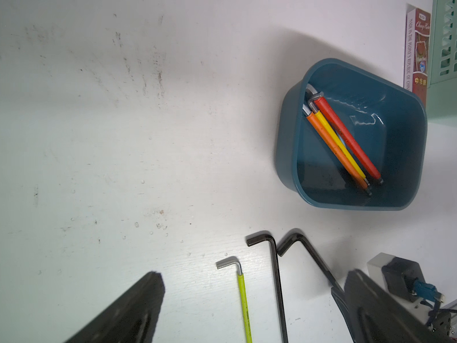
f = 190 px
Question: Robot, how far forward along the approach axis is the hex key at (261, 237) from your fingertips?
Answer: In the pointing direction, the distance still to close between the jaws and the hex key at (261, 237) is 14.1 cm.

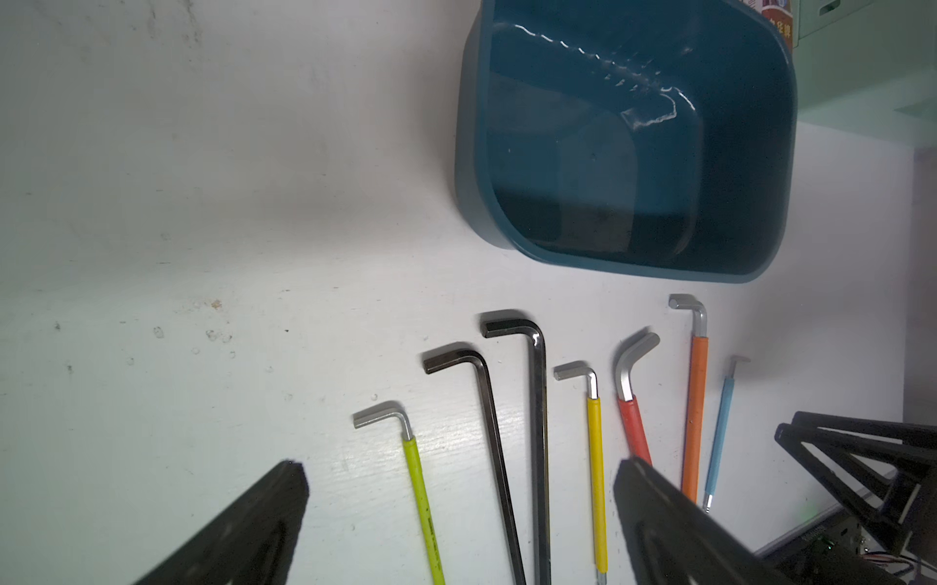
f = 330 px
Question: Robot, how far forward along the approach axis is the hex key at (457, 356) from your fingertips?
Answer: In the pointing direction, the distance still to close between the jaws and the hex key at (457, 356) is 11.0 cm.

